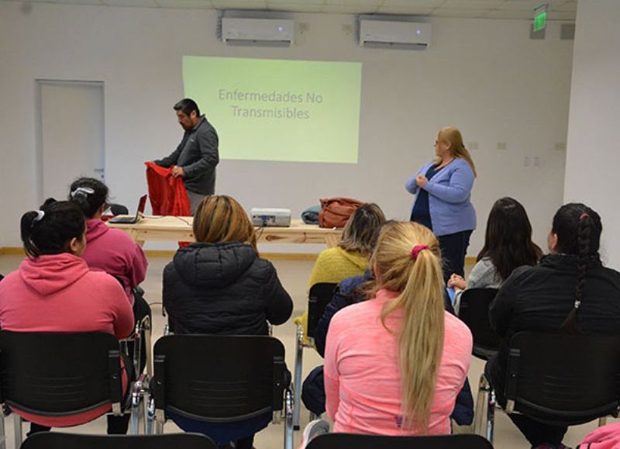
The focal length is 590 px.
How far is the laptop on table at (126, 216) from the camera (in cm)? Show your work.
Opposite edges: (108, 219), (145, 208)
True span ≈ 28.6 cm
Span in the image = √((145 - 108)² + (219 - 208)²) = 39 px
Distance from the camera = focal length × true span / span in the image = 590 × 28.6 / 39 = 432.7 cm
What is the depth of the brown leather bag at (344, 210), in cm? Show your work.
Opposite edges: (320, 202), (364, 202)
True span ≈ 33.7 cm
Span in the image = 364 - 320 = 44 px
Distance from the camera = focal length × true span / span in the image = 590 × 33.7 / 44 = 451.9 cm
